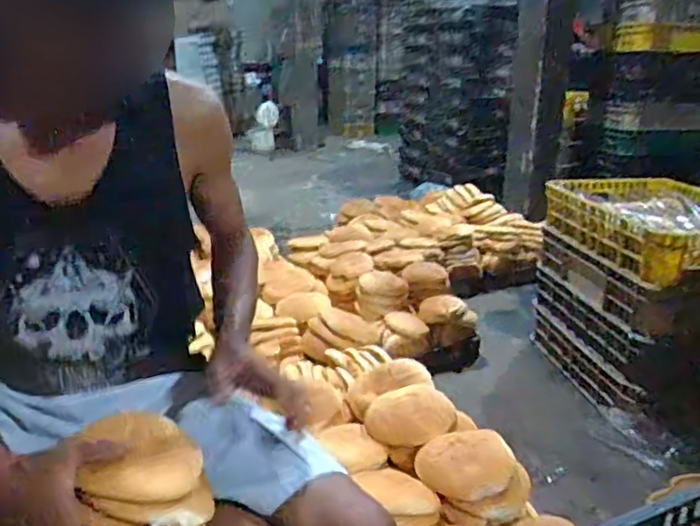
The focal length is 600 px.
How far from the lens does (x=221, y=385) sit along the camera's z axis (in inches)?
30.91

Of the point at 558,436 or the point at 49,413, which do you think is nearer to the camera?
the point at 49,413

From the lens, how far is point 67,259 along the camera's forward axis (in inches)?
28.15

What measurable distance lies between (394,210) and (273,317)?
1094mm

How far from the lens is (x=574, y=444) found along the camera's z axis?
1583 mm

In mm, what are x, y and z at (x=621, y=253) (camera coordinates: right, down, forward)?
(681, -24, 1504)

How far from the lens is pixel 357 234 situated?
239.9 cm

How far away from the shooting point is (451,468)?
100.6 centimetres

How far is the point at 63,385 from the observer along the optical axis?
0.80 meters

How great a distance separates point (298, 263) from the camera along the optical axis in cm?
208.5

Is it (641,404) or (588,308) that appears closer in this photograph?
(641,404)

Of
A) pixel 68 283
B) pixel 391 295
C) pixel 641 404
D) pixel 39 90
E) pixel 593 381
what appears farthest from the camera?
pixel 391 295

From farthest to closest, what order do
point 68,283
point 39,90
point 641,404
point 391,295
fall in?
point 391,295 → point 641,404 → point 68,283 → point 39,90

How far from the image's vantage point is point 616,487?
149.3cm

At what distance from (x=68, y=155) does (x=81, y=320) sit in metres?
0.21

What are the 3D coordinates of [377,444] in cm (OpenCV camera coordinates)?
(5.0, 32.8, 108.1)

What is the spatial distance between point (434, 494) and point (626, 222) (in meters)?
0.90

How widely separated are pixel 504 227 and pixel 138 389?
6.478 feet

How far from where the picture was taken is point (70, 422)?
2.445 ft

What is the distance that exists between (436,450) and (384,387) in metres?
0.21

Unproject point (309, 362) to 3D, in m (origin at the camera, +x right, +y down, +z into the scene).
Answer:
(-0.100, 0.243, 1.465)

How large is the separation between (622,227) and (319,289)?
91.3 cm

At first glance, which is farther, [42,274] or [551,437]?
[551,437]
